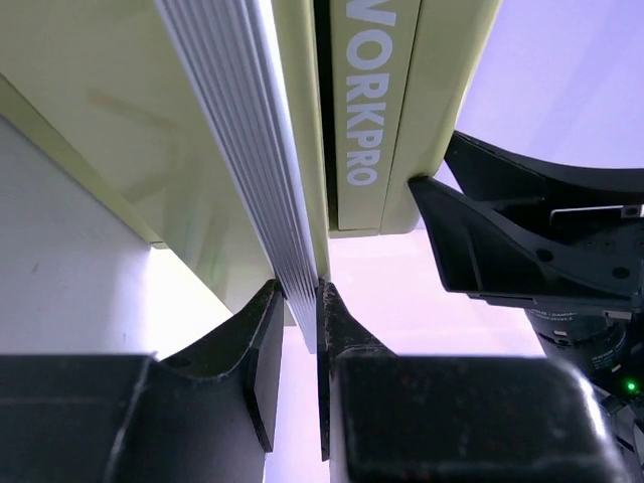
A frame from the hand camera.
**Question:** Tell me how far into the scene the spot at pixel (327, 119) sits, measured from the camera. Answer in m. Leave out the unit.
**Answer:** 0.196

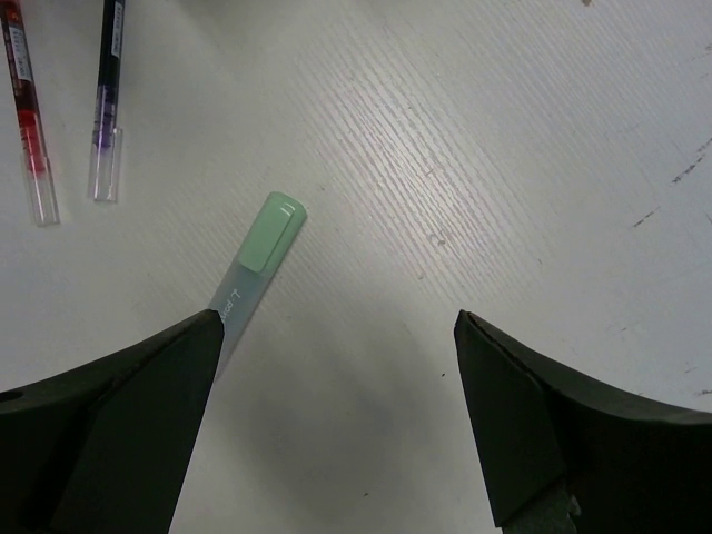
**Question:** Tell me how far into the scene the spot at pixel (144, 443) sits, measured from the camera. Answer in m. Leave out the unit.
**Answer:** 0.096

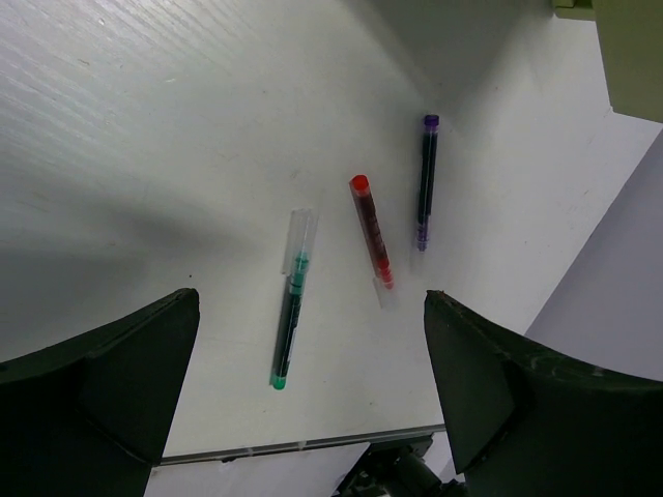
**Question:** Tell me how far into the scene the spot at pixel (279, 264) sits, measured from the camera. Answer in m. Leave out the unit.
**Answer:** 0.249

